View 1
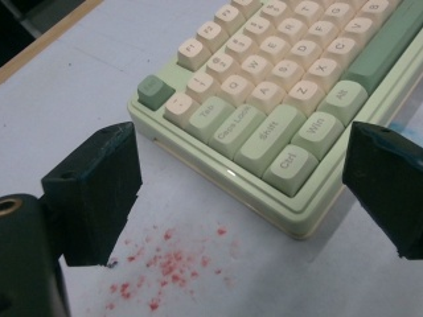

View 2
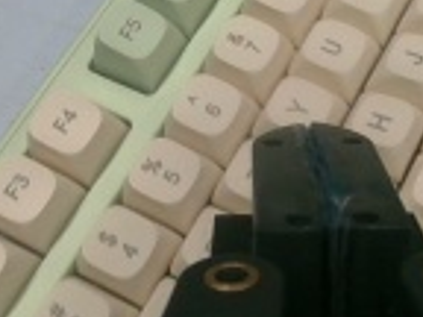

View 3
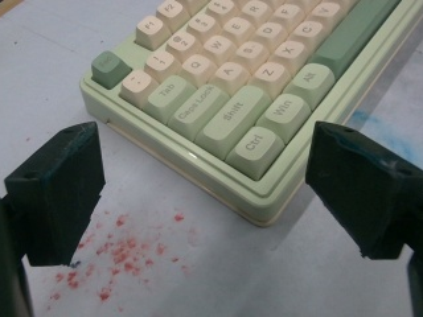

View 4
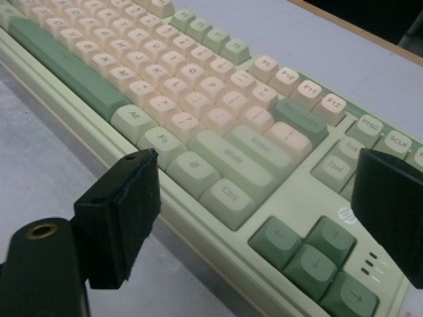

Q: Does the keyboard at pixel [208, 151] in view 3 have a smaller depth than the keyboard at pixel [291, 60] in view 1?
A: Yes
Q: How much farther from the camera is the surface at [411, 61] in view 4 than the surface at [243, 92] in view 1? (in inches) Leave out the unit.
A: 7
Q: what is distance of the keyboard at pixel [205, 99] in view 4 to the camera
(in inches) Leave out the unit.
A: 7
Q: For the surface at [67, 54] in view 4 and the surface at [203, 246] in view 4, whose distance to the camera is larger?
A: surface at [67, 54] in view 4
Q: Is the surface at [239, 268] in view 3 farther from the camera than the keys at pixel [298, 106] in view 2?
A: No
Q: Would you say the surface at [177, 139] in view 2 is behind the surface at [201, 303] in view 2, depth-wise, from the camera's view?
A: Yes
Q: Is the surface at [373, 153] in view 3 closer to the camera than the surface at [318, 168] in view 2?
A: Yes
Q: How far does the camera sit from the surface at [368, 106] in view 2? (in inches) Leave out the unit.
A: 6
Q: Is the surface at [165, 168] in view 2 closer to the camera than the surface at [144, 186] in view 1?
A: Yes
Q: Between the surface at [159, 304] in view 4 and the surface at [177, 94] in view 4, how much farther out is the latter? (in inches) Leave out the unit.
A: 2
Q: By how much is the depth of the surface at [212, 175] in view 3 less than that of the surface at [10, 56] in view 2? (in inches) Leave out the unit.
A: 3
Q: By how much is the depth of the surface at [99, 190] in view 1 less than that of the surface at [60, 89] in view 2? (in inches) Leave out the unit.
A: 3
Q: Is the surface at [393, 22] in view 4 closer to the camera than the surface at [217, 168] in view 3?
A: No
